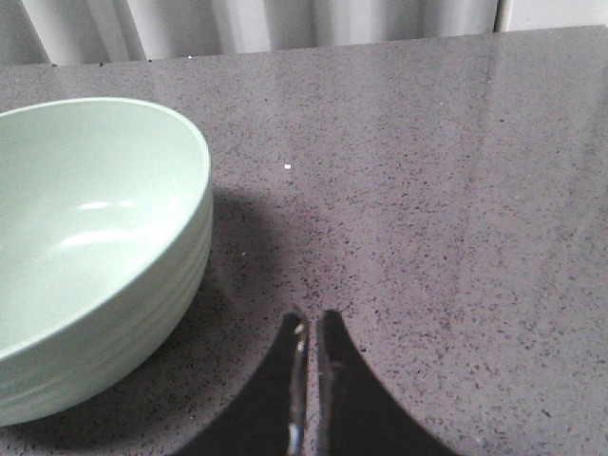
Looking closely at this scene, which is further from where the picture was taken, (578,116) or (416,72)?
(416,72)

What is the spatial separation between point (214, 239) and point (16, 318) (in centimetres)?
12.4

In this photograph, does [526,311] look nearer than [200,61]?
Yes

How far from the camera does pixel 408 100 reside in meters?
0.445

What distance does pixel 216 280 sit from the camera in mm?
294

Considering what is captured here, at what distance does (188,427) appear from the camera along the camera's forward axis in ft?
0.738

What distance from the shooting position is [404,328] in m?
0.255

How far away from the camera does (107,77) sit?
54.9cm

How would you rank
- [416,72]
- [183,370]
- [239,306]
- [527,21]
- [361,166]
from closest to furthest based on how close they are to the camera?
[183,370] < [239,306] < [361,166] < [416,72] < [527,21]

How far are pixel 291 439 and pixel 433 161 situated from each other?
0.327 meters

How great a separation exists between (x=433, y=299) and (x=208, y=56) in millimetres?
436

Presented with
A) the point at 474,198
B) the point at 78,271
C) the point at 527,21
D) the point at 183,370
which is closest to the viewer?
the point at 183,370

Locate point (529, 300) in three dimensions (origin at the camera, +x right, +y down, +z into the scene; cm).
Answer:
(12.3, 4.6, 26.1)

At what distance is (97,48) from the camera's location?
0.604 metres

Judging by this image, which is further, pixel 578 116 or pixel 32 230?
pixel 578 116

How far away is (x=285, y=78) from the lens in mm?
507

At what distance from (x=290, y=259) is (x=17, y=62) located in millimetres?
543

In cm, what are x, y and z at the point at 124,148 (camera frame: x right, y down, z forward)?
(-11.7, -4.4, 30.0)

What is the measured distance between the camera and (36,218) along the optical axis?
30.5 centimetres

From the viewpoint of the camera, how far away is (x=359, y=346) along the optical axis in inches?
9.82

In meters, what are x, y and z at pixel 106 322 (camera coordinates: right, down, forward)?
(-0.074, 0.038, 0.173)

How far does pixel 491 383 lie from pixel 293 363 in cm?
17.6

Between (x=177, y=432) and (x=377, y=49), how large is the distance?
1.495 feet
